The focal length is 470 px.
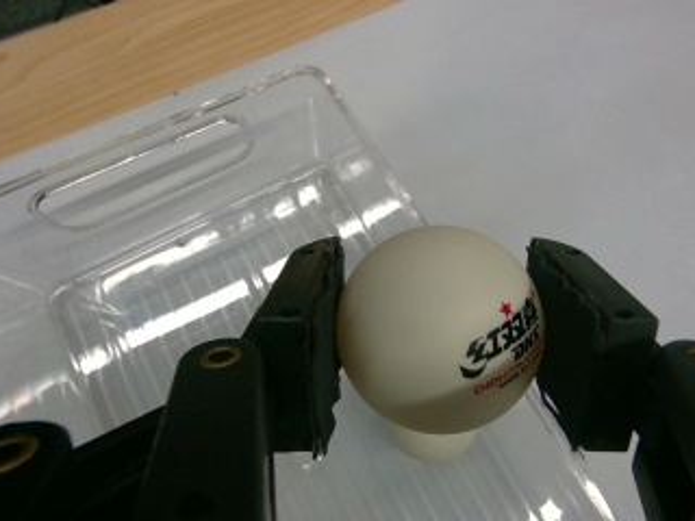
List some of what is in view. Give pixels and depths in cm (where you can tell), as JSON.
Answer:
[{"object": "white ping-pong ball", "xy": [431, 326]}, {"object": "tray", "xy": [148, 196], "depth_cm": 25.0}]

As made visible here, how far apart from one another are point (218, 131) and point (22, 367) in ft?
0.48

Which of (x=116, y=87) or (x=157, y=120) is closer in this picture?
(x=157, y=120)

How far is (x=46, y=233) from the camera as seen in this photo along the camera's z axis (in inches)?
9.66

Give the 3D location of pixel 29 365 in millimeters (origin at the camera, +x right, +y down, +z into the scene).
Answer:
(-145, 48, 227)

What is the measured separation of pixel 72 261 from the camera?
24.1 cm

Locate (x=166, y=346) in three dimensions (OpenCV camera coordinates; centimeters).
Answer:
(-8.4, 4.0, 22.8)

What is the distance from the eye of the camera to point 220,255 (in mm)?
240

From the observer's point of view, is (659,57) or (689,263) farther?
(659,57)

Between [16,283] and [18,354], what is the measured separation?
35 millimetres

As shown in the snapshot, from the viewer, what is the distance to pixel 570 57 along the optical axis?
0.896ft

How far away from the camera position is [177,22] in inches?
12.06

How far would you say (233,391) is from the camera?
6.4cm

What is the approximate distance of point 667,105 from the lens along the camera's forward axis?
0.26 metres

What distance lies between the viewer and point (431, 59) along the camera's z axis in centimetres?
27.3

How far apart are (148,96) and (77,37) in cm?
6.4

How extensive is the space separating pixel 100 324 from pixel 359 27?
215 mm

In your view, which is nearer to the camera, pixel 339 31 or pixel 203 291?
pixel 203 291
